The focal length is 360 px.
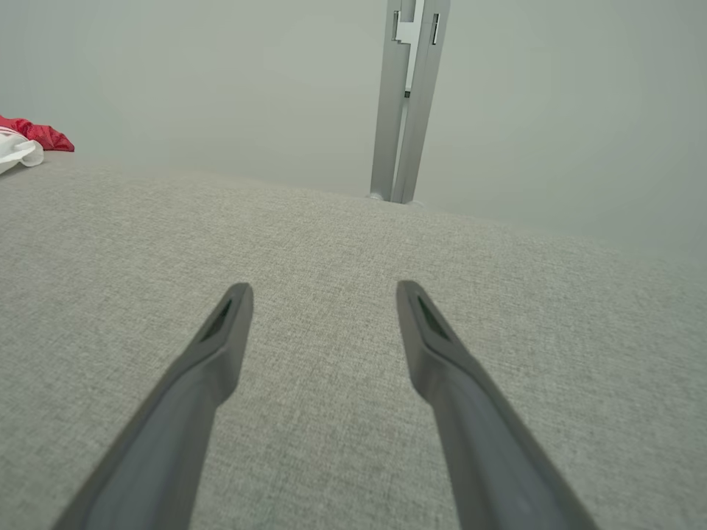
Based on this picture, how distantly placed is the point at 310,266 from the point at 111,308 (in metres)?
0.108

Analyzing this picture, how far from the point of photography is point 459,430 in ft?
0.236

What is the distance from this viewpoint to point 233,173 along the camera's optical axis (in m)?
0.693

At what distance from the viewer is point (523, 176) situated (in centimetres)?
55.7

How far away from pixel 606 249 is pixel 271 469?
0.895ft

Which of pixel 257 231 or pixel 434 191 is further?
pixel 434 191

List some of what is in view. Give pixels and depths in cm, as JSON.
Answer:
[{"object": "gray metal post", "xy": [406, 104], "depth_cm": 55.2}, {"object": "pale wall", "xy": [208, 82], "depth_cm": 60.8}]

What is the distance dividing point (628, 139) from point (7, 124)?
0.774 meters

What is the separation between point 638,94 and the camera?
1.541 feet

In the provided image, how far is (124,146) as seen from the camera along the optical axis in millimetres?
729

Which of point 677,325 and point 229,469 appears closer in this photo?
point 229,469

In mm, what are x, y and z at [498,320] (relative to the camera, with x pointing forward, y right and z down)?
(191, 72, 28)

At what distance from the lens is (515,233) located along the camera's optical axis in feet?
0.942

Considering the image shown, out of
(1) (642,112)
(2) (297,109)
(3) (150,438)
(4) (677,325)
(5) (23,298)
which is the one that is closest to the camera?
(3) (150,438)

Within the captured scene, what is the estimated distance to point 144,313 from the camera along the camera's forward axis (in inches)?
6.65

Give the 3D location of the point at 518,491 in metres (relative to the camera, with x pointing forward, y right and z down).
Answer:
(0.059, 0.026, 0.035)

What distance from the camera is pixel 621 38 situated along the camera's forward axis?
445 millimetres

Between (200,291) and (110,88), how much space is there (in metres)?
0.724
